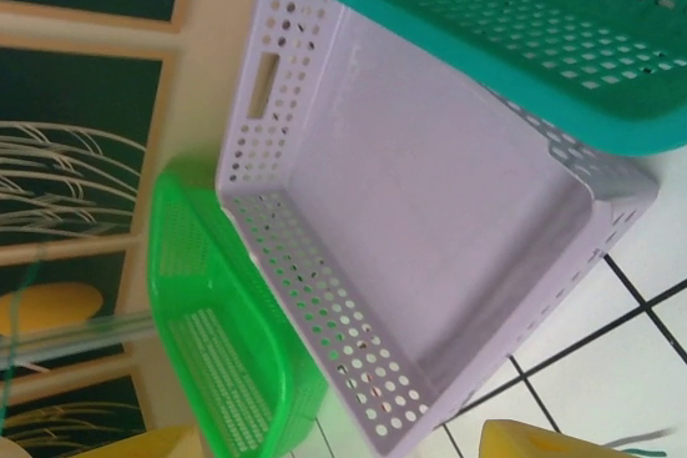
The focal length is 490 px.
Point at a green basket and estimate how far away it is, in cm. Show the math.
Location: (252, 382)
Edges: (154, 188), (287, 452)
Span in the image = √((287 - 154)² + (452 - 188)²) = 296 px
Real span ≈ 37.8 cm
Depth = focal length × real span / span in the image = 490 × 37.8 / 296 = 62.6 cm
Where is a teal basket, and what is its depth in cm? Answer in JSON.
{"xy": [607, 49], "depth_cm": 23.1}
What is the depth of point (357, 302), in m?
0.468
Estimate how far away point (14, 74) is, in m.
0.462
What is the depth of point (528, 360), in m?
0.343
